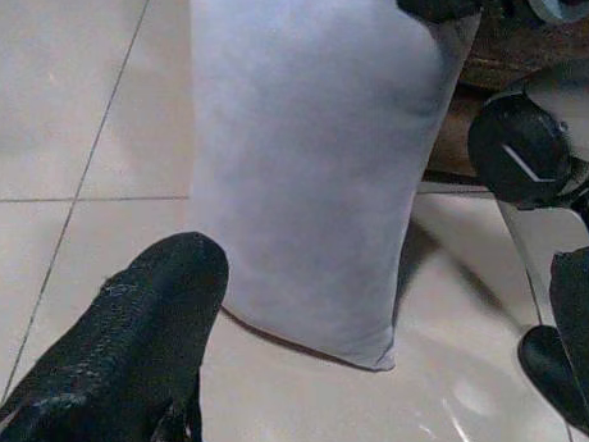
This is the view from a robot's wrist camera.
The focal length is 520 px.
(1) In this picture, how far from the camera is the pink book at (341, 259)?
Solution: I don't see the pink book anywhere in the frame.
